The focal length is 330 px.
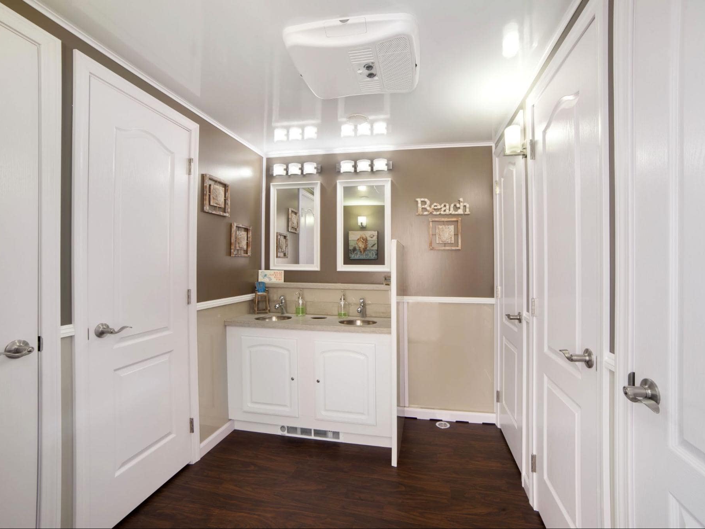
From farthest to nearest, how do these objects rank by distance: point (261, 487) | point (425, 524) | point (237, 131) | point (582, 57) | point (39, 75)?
point (237, 131) > point (261, 487) > point (425, 524) > point (39, 75) > point (582, 57)

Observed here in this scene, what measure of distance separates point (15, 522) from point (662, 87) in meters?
2.42

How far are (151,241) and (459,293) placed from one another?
2.20 meters

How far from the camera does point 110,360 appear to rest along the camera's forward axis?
1617 mm

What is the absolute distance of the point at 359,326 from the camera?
2.31 metres

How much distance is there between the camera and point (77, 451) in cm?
145

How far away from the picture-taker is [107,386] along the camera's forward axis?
1.60 meters

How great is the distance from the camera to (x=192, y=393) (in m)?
2.14

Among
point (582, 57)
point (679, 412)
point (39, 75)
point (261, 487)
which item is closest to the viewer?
point (679, 412)

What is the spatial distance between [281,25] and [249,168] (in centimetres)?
154

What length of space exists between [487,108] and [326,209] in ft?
4.94

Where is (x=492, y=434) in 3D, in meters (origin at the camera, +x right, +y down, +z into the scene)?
(1.07, 1.29, 2.42)

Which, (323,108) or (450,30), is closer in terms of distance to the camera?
(450,30)

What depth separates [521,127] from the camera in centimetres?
179

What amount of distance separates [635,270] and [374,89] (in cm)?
147

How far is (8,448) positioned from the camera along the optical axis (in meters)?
1.23

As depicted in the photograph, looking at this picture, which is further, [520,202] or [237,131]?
[237,131]

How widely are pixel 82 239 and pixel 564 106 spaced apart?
6.86 ft

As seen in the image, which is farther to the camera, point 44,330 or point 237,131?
point 237,131

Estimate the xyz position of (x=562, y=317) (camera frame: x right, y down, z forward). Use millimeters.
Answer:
(856, 215, 1288)

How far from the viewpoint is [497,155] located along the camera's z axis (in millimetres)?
2442

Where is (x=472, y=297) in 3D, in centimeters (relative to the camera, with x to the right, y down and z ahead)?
(100, 27, 265)

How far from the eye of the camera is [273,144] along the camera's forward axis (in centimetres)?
285
